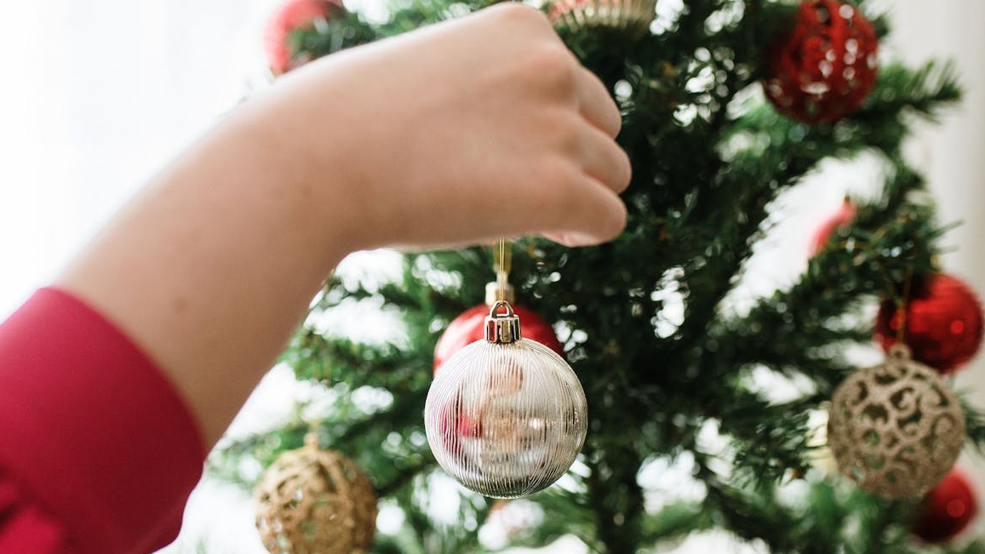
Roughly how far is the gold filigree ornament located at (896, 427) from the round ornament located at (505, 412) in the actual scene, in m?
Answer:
0.199 m
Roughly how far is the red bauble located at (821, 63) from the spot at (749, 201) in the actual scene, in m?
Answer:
0.069 m
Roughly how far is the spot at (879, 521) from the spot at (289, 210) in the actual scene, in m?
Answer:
0.520 m
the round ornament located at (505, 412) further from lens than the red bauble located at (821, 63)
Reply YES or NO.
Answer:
NO
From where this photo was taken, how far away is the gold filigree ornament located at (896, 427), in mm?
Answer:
470 mm
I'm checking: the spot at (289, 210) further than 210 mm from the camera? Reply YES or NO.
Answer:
YES
